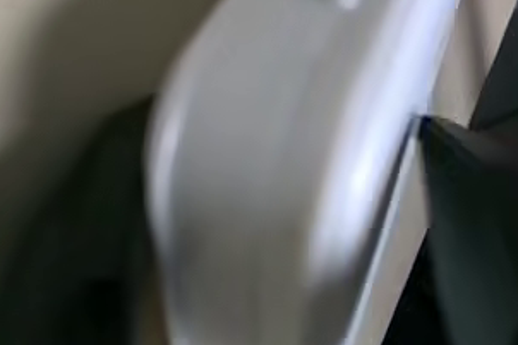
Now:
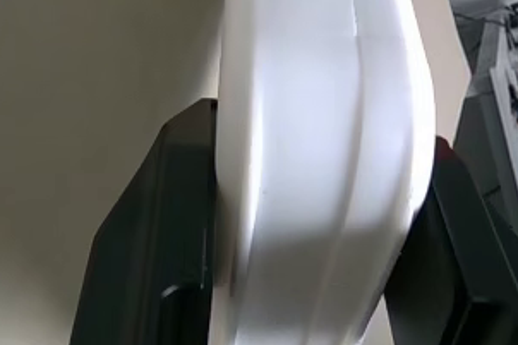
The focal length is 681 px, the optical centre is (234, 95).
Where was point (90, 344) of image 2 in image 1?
on the gripper
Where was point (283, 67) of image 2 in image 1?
moved
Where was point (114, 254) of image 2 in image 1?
on the gripper
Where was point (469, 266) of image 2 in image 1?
on the gripper
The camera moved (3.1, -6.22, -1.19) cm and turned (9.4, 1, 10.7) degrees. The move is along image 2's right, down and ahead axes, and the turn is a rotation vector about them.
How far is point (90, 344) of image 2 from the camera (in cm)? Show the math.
Same point in image 1: it moves with the camera, so can't triangulate
Estimated depth ≈ 7.3 cm
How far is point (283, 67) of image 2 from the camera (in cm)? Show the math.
Same point in image 1: it moved, so can't triangulate
Estimated depth ≈ 9.1 cm
